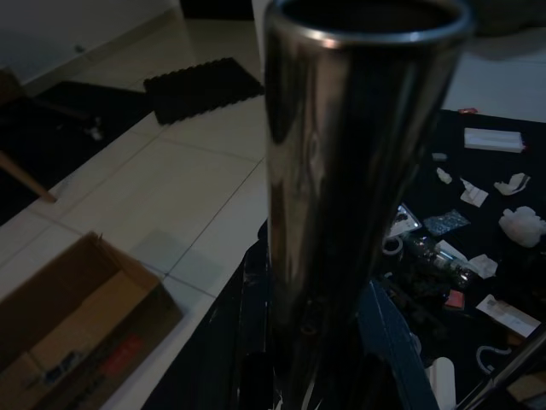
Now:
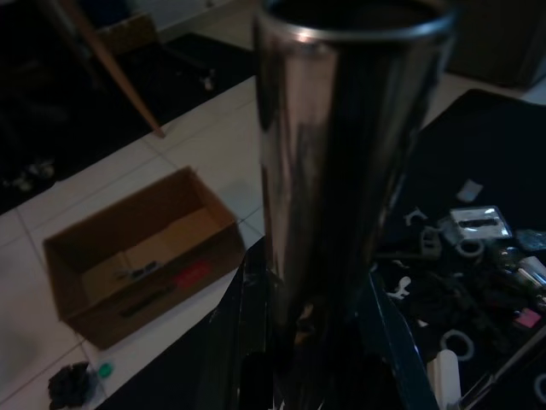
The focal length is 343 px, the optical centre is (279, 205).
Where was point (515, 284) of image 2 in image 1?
[436, 270]
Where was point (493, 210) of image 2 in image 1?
[401, 206]
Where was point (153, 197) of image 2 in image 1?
[55, 277]
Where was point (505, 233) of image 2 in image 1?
[416, 225]
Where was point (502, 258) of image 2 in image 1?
[420, 249]
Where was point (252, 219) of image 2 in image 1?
[176, 271]
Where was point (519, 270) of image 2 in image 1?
[436, 256]
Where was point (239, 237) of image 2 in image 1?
[168, 295]
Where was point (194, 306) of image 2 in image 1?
[133, 388]
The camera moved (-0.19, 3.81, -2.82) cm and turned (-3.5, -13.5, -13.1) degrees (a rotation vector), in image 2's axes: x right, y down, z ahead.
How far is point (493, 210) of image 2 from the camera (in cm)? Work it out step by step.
Same point in image 1: (401, 206)
Lens distortion: small
Without the rotation = (401, 206) rotated by (3.5, 13.5, 13.1) degrees = (500, 225)
Parallax in y = 225 − 210 = 15 px
Pixels from centre = 225 − 205 = 20 px
Depth = (focal length × move down − pixels from centre × move ahead) / parallax = (343 × 3.81 − 20 × (-2.82)) / 15 = (1306.83 − (-56.4)) / 15 = 1363.23 / 15 = 90.9 cm
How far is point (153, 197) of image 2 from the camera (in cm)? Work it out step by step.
Same point in image 1: (55, 277)
Lens distortion: small
Without the rotation = (55, 277) rotated by (3.5, 13.5, 13.1) degrees = (150, 211)
Parallax in y = 211 − 197 = 14 px
Pixels from centre = 211 − 205 = 6 px
Depth = (focal length × move down − pixels from centre × move ahead) / parallax = (343 × 3.81 − 6 × (-2.82)) / 14 = (1306.83 − (-16.92)) / 14 = 1323.75 / 14 = 94.6 cm
